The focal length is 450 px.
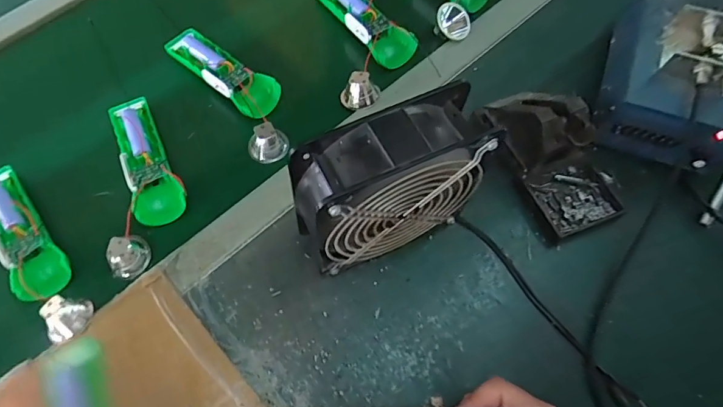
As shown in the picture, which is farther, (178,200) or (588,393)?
(178,200)

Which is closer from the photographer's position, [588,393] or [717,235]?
[588,393]

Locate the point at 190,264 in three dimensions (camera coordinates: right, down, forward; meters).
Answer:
(-0.163, 0.058, 0.408)

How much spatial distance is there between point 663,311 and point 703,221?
0.091 m

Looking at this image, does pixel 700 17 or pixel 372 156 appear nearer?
pixel 372 156

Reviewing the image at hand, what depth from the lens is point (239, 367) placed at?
0.370 meters

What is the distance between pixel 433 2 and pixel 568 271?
0.346 m

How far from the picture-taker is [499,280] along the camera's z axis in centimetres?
42.5

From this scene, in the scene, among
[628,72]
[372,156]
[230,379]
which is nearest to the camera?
[372,156]

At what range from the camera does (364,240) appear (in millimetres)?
371

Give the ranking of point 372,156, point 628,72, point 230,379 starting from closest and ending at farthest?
point 372,156 → point 230,379 → point 628,72

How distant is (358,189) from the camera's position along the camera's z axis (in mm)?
304

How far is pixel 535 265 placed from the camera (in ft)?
1.405

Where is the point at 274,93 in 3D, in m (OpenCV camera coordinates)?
(-0.096, -0.118, 0.490)

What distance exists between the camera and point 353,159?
1.026 feet

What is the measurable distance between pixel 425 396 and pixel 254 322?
0.158 meters

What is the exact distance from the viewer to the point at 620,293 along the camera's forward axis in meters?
0.416

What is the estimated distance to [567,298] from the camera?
16.38 inches

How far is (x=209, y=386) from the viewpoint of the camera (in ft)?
1.179

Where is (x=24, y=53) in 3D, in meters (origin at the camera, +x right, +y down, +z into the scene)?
(-0.563, -0.251, 0.707)

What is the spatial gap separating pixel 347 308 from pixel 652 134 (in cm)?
31.4

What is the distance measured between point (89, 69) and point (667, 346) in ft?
2.969

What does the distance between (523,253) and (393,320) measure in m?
0.137
